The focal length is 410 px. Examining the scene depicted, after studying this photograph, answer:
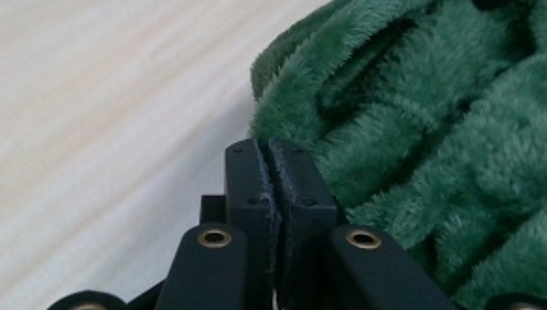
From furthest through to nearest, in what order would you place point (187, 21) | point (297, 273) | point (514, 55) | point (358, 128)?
point (187, 21) > point (514, 55) > point (358, 128) > point (297, 273)

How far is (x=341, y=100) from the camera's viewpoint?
0.439ft

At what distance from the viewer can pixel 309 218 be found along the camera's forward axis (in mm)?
78

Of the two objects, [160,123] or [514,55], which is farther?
[160,123]

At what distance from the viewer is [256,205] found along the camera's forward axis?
7.9cm

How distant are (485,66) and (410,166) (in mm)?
55

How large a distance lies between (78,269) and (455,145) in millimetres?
138

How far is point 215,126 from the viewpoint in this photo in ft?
0.649

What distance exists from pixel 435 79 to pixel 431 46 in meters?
0.013

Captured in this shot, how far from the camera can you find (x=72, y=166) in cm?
17.6

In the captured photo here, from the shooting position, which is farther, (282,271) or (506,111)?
(506,111)

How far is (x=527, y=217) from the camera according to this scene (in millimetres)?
108

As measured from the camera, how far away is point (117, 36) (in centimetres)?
22.8

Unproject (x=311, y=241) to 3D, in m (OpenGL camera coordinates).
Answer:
(0.007, -0.017, -0.079)

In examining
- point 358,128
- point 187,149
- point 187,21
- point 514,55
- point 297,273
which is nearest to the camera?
point 297,273

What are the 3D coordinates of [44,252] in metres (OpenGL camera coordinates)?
(-0.091, -0.039, -0.152)

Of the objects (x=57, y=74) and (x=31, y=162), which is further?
(x=57, y=74)

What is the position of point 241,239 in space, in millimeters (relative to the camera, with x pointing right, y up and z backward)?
(-6, -15, -70)

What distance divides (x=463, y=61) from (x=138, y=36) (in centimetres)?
17.0

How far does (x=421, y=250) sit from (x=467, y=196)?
0.019 meters

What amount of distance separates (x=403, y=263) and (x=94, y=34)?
0.725 feet

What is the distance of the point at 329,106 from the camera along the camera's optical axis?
0.438ft

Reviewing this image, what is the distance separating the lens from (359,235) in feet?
0.244
